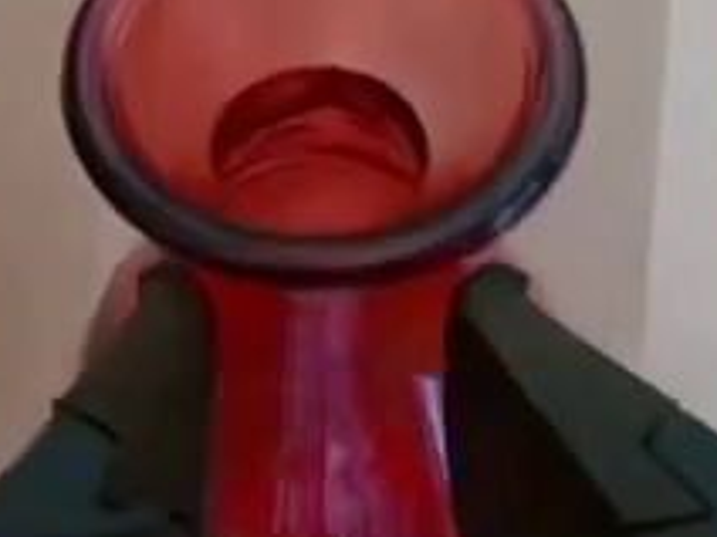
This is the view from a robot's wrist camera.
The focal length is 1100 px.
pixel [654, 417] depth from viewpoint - 3.1 inches
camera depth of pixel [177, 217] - 3.9 inches
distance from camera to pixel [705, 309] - 7.4 inches
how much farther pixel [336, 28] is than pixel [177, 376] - 1.5 inches
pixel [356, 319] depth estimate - 4.2 inches
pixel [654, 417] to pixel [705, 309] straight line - 4.6 inches
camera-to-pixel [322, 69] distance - 4.7 inches
